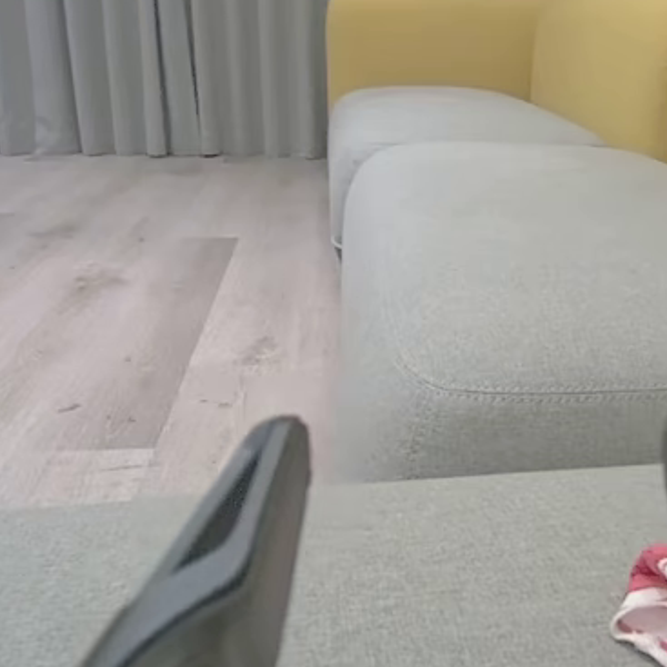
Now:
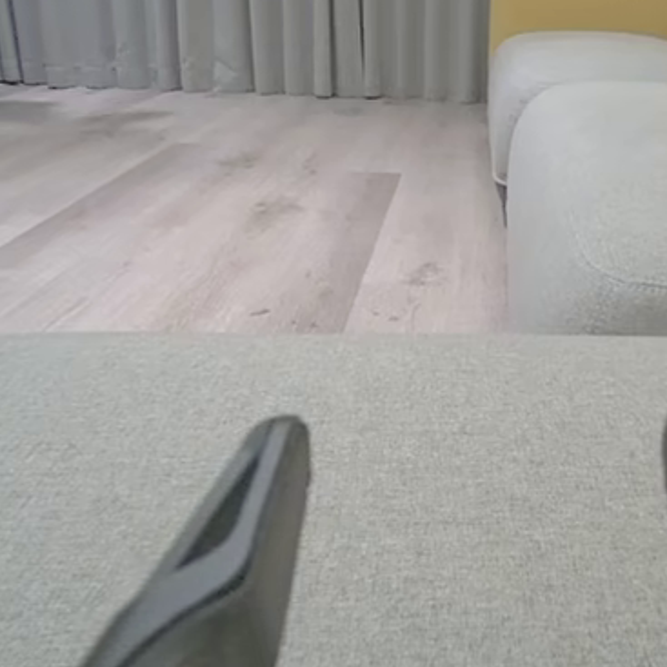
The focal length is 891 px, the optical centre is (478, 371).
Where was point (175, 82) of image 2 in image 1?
out of view
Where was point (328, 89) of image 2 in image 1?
[161, 148]
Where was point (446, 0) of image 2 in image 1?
[282, 55]
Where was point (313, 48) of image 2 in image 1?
[143, 105]
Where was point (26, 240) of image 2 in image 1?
out of view
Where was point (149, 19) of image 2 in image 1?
out of view
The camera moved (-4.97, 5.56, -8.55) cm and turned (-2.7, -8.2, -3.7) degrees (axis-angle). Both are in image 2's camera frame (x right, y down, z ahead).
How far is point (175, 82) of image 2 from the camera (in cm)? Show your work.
In image 1: out of view, so can't triangulate
Estimated depth ≈ 359.0 cm
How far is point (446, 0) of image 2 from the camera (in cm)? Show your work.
In image 1: (282, 55)
Lens distortion: small
Without the rotation = (282, 55) rotated by (2.7, 8.2, 3.7) degrees = (432, 6)
Disparity in x = 432 - 446 = -14 px
Pixels from centre = 432 - 478 = -46 px
Depth = (focal length · move right - pixels from centre · move ahead) / disparity = (891 · (-4.97) - (-46) · (-8.55)) / (-14) = (-4428.27 - 393.3) / (-14) = -4821.57 / (-14) = 344.4 cm
